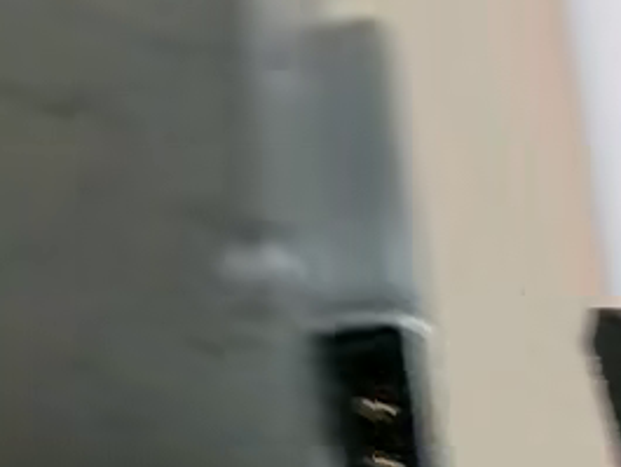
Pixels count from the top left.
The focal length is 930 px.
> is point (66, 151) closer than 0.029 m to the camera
no
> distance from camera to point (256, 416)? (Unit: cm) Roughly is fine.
6 cm or so.
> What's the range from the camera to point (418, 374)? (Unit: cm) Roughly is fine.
It's 9 cm away.
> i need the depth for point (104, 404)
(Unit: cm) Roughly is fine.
I'd estimate 6 cm.
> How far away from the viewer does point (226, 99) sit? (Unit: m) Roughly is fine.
I'd estimate 0.06 m.
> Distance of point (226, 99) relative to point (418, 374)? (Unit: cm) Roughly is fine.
3 cm
